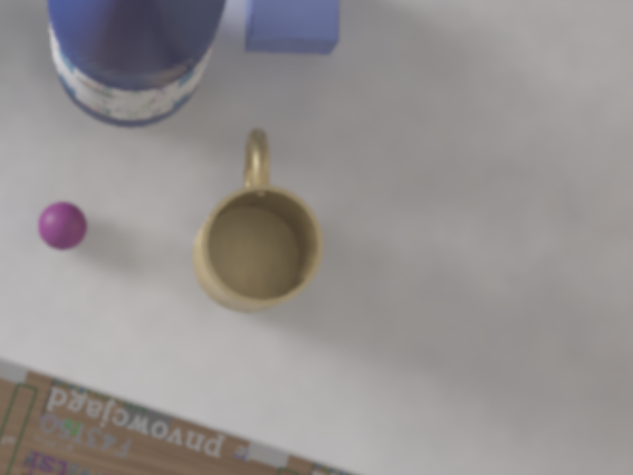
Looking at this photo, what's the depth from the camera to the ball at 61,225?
4 feet
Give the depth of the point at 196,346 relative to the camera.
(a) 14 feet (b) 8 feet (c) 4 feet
(c) 4 feet
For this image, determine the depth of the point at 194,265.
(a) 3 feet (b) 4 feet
(b) 4 feet
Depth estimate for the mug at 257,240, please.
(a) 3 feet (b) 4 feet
(b) 4 feet
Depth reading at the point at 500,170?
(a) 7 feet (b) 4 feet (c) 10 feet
(b) 4 feet
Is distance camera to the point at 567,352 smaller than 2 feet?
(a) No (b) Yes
(a) No
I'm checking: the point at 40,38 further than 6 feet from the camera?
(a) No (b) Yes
(a) No
